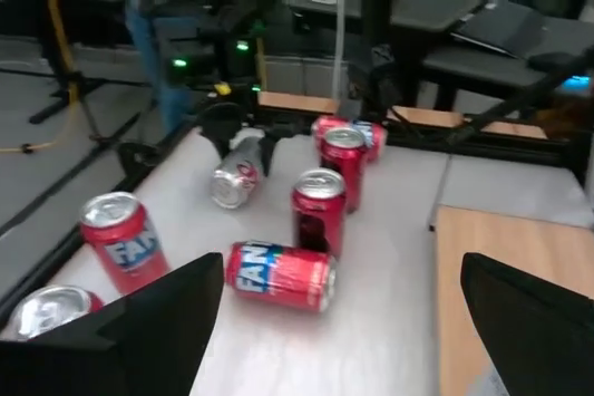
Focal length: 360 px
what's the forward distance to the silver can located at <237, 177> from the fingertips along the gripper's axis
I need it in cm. about 40.8cm
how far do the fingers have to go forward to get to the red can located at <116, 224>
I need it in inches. about 9.1in
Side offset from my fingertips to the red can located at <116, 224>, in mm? left 199mm
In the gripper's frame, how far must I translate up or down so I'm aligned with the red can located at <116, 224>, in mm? down 85mm
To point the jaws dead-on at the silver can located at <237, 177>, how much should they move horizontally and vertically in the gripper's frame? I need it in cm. left 11.1cm / down 8.8cm
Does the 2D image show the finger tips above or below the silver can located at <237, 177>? below
